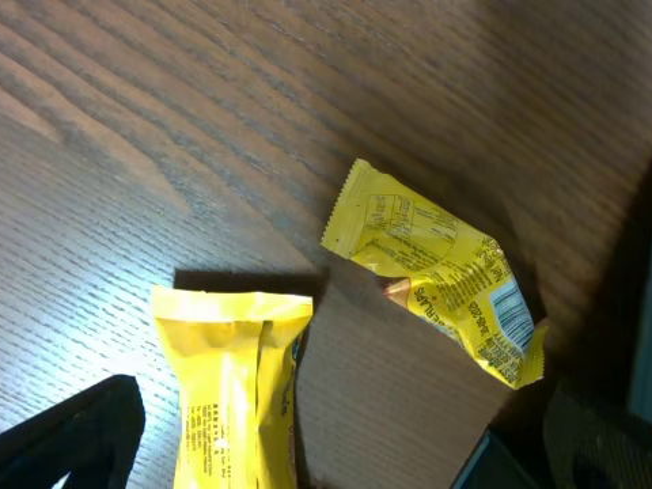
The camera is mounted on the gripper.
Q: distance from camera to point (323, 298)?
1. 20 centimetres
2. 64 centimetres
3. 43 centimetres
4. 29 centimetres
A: 1.
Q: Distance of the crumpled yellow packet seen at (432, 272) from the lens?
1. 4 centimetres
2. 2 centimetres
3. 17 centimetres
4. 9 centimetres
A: 3.
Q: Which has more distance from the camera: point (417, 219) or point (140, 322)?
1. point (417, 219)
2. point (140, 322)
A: 2.
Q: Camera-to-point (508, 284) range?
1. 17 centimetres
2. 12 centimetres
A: 1.
